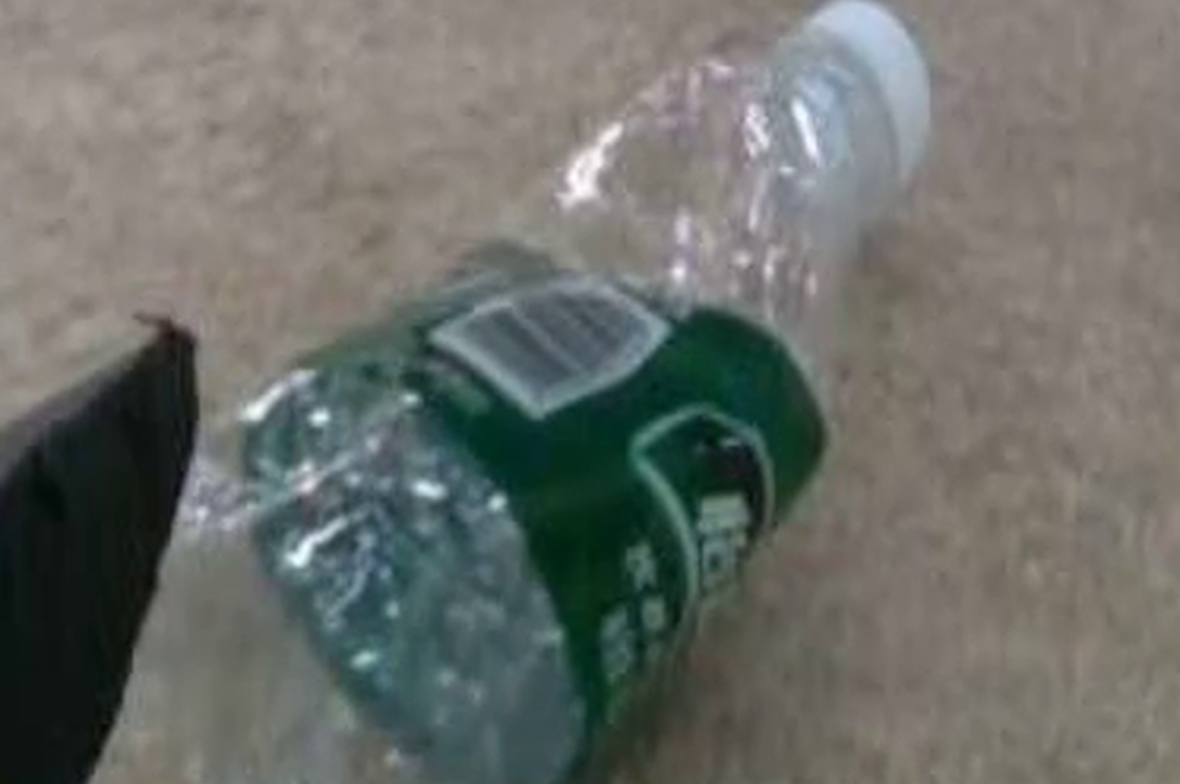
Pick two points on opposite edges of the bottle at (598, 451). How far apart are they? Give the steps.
Real size: about 13.3 cm
Endpoints: (190, 772), (857, 249)
Apparent size = sqrt((857 - 190)^2 + (772 - 249)^2) = 848 px
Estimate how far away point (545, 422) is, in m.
0.21
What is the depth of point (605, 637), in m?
0.21
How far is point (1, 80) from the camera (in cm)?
37.0
